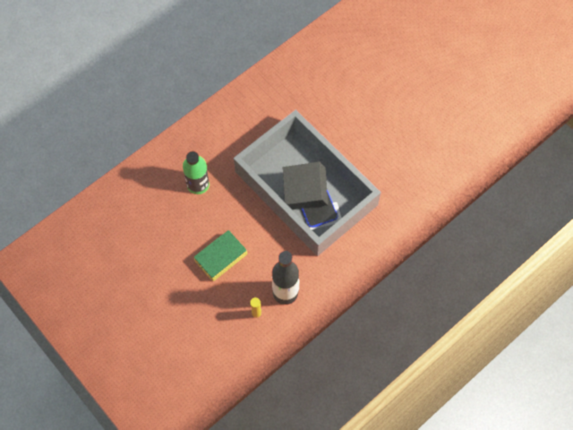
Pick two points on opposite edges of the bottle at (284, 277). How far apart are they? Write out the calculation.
Real size: about 5.6 cm
Endpoints: (272, 277), (298, 277)
Apparent size = 298 - 272 = 26 px
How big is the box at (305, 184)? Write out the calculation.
Real size: about 9.9 cm
Endpoints: (284, 187), (326, 183)
Apparent size = sqrt((326 - 284)^2 + (187 - 183)^2) = 42 px
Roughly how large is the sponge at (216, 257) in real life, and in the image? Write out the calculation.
Real size: about 10.7 cm
Endpoints: (202, 269), (238, 241)
Apparent size = sqrt((238 - 202)^2 + (269 - 241)^2) = 46 px
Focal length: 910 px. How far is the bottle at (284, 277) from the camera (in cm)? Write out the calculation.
Distance from the camera = focal length * real size / apparent size = 910 * 5.6 / 26 = 196.0 cm
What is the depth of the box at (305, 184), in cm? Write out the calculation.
Distance from the camera = focal length * real size / apparent size = 910 * 9.9 / 42 = 214.5 cm
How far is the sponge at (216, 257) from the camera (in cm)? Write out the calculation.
Distance from the camera = focal length * real size / apparent size = 910 * 10.7 / 46 = 211.7 cm
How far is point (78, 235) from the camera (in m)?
2.178
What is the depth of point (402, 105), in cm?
232.0
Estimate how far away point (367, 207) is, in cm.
215.2
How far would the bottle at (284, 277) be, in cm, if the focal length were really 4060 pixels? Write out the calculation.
Distance from the camera = focal length * real size / apparent size = 4060 * 5.6 / 26 = 874.5 cm
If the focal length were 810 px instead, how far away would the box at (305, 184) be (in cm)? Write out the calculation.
Distance from the camera = focal length * real size / apparent size = 810 * 9.9 / 42 = 190.9 cm
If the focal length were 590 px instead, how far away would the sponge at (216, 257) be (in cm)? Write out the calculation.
Distance from the camera = focal length * real size / apparent size = 590 * 10.7 / 46 = 137.2 cm
